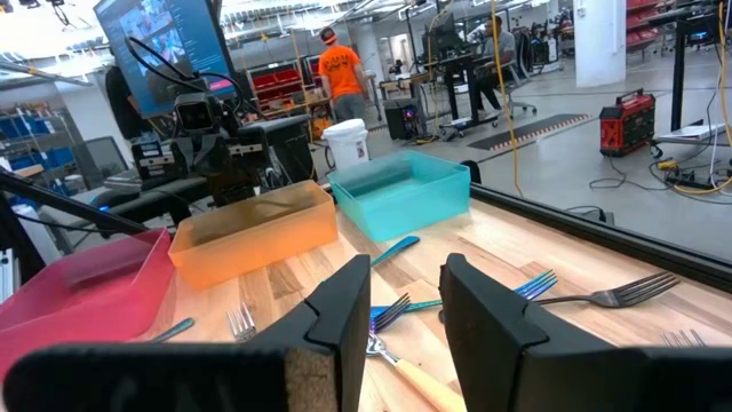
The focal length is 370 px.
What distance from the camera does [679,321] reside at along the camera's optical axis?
0.290 m

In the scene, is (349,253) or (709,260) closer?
(709,260)

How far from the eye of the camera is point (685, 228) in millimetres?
2049

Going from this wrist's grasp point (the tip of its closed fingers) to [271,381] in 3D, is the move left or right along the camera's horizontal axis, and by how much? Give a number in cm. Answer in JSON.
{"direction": "left", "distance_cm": 2.0}

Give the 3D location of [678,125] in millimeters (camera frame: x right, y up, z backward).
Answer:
(2692, 719, -3191)

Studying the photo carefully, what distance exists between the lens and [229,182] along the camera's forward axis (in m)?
0.676

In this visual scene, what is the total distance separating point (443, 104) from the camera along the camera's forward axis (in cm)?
512.0

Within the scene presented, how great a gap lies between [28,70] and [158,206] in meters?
4.060

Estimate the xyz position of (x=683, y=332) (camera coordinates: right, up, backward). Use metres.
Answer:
(0.239, -0.095, -0.279)

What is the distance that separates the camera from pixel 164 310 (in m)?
0.504

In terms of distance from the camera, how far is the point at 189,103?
1.690 ft

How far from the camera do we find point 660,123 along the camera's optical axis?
137.84 inches

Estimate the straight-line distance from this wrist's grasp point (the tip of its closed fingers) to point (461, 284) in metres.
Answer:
0.028

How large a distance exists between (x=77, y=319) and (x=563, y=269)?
55.5 cm

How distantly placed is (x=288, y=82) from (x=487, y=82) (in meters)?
2.443

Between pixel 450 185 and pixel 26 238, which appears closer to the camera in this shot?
pixel 450 185

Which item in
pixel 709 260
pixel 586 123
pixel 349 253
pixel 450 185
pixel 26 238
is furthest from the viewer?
pixel 586 123

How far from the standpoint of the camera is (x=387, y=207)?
0.546 meters

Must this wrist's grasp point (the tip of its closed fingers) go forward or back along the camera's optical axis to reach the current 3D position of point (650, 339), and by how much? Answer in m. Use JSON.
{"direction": "forward", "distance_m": 0.170}

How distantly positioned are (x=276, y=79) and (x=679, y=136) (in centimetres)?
407.6

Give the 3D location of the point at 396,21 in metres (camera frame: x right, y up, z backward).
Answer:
(0.344, 2.442, -4.821)

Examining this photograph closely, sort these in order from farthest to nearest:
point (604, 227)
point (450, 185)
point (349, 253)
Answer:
point (450, 185) > point (349, 253) > point (604, 227)

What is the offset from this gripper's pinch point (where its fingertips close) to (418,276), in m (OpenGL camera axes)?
(0.045, -0.060, -0.316)

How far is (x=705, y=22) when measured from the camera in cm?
261.6

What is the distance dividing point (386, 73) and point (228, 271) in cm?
487.9

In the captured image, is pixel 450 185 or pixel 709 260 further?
pixel 450 185

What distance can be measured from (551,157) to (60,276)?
3776mm
